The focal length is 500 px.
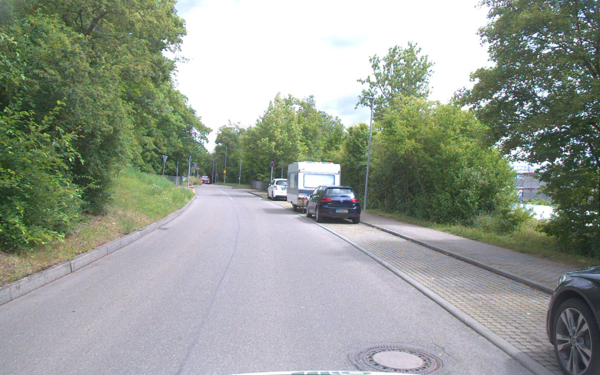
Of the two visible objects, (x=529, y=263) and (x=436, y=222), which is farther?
(x=436, y=222)

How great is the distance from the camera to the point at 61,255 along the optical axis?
861cm

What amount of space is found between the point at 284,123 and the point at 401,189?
2117cm

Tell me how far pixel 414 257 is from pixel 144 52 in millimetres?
7266

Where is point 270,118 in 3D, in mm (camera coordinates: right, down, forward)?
(-3031, -5458, 44087)

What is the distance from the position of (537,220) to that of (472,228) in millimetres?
2181

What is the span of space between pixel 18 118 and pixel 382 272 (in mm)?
6436

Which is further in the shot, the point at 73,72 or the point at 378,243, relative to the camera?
the point at 378,243

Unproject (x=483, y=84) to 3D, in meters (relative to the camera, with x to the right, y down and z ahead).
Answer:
(3.96, -2.10, 11.15)

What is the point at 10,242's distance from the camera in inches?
321

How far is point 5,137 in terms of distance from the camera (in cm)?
790

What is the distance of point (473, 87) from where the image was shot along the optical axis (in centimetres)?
1187

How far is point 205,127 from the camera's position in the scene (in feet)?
223

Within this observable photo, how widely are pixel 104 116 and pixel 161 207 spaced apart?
33.3ft

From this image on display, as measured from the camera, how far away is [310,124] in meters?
61.4

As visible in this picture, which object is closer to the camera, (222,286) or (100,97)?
(222,286)

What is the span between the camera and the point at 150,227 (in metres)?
14.8

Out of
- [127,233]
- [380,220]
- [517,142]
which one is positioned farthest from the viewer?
[380,220]

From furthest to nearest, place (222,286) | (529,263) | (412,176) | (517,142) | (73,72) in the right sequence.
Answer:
1. (412,176)
2. (517,142)
3. (529,263)
4. (73,72)
5. (222,286)

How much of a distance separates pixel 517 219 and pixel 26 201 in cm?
1351

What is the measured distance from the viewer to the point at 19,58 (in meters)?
8.29

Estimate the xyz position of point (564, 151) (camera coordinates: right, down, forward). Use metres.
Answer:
(6.24, -0.76, 12.12)

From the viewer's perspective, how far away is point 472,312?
6121 mm
